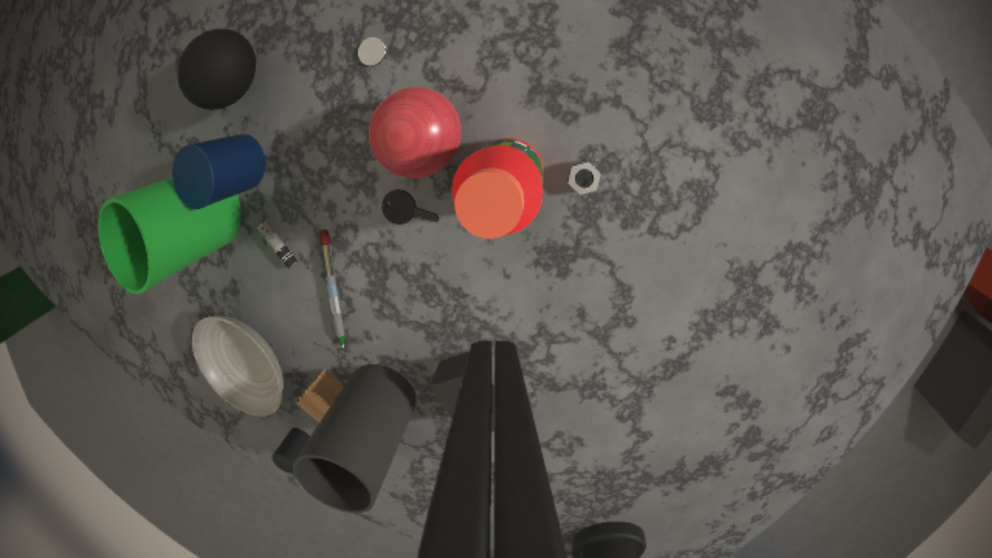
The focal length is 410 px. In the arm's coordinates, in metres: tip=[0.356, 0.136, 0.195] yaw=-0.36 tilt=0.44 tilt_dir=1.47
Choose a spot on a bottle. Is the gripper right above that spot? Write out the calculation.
Bottle: at (496, 191)
Spot straight below the gripper: (521, 225)
Error right in the picture ≈ -0.005 m
Error up in the picture ≈ 0.043 m
Picture right, in the arm's axes = (cos(yaw), sin(yaw)) = (cos(-0.36), sin(-0.36)) = (0.936, -0.352)
Picture up, in the arm's axes = (-sin(yaw), cos(yaw)) = (0.352, 0.936)
Move = error right × picture right + error up × picture up = -0.005 × (0.936, -0.352) + 0.043 × (0.352, 0.936) = (0.010, 0.042) m
Goal = tip + move = (0.356, 0.136) + (0.010, 0.042) = (0.366, 0.178) m
Distance to move = √(0.010² + 0.042²) = 0.043 m
Lined up (within 0.02 m)? 0.043 ≥ 0.02, so no
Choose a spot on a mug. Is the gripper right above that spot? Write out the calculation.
Mug: at (357, 439)
Spot straight below the gripper: (521, 225)
Error right in the picture ≈ -0.105 m
Error up in the picture ≈ -0.133 m
Picture right, in the arm's axes = (cos(yaw), sin(yaw)) = (cos(-0.36), sin(-0.36)) = (0.936, -0.352)
Picture up, in the arm's axes = (-sin(yaw), cos(yaw)) = (0.352, 0.936)
Move = error right × picture right + error up × picture up = -0.105 × (0.936, -0.352) + (-0.133) × (0.352, 0.936) = (-0.145, -0.088) m
Goal = tip + move = (0.356, 0.136) + (-0.145, -0.088) = (0.211, 0.048) m
Distance to move = √((-0.145)² + (-0.088)²) = 0.170 m
Lined up (within 0.02 m)? 0.170 ≥ 0.02, so no
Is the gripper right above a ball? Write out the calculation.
Ball: at (414, 132)
Spot straight below the gripper: (521, 225)
Error right in the picture ≈ -0.056 m
Error up in the picture ≈ 0.067 m
Picture right, in the arm's axes = (cos(yaw), sin(yaw)) = (cos(-0.36), sin(-0.36)) = (0.936, -0.352)
Picture up, in the arm's axes = (-sin(yaw), cos(yaw)) = (0.352, 0.936)
Move = error right × picture right + error up × picture up = -0.056 × (0.936, -0.352) + 0.067 × (0.352, 0.936) = (-0.029, 0.082) m
Goal = tip + move = (0.356, 0.136) + (-0.029, 0.082) = (0.327, 0.218) m
Distance to move = √((-0.029)² + 0.082²) = 0.087 m
Lined up (within 0.02 m)? 0.087 ≥ 0.02, so no
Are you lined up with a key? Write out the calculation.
Key: at (403, 208)
Spot straight below the gripper: (521, 225)
Error right in the picture ≈ -0.083 m
Error up in the picture ≈ 0.010 m
Picture right, in the arm's axes = (cos(yaw), sin(yaw)) = (cos(-0.36), sin(-0.36)) = (0.936, -0.352)
Picture up, in the arm's axes = (-sin(yaw), cos(yaw)) = (0.352, 0.936)
Move = error right × picture right + error up × picture up = -0.083 × (0.936, -0.352) + 0.010 × (0.352, 0.936) = (-0.074, 0.039) m
Goal = tip + move = (0.356, 0.136) + (-0.074, 0.039) = (0.282, 0.175) m
Distance to move = √((-0.074)² + 0.039²) = 0.084 m
Lined up (within 0.02 m)? 0.084 ≥ 0.02, so no
